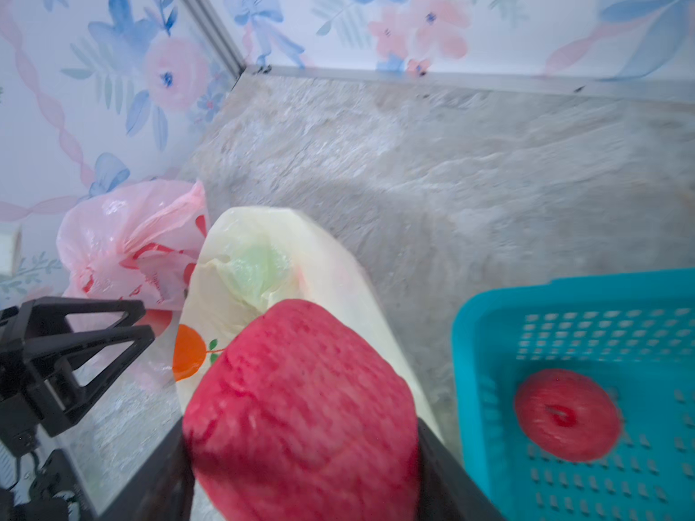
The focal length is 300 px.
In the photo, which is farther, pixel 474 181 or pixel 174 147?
pixel 174 147

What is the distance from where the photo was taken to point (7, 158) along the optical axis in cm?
40.7

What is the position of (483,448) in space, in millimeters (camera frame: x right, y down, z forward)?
(84, 111, 202)

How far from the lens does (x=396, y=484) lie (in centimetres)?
7.9

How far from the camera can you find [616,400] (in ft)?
0.881

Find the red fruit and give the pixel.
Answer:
[567, 414]

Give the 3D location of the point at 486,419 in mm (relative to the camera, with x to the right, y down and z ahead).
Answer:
(96, 104, 225)

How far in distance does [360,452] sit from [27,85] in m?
0.657

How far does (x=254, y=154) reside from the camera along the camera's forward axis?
0.525m

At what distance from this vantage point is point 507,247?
34.1 cm

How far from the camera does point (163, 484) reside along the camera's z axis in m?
0.065

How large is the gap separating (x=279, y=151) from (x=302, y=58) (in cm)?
20.5

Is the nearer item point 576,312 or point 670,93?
point 576,312

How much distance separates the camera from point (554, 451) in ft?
0.779

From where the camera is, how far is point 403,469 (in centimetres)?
8.1

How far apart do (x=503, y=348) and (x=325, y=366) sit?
0.738 feet

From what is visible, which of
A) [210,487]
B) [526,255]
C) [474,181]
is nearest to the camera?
[210,487]

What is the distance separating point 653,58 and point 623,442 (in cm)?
35.3
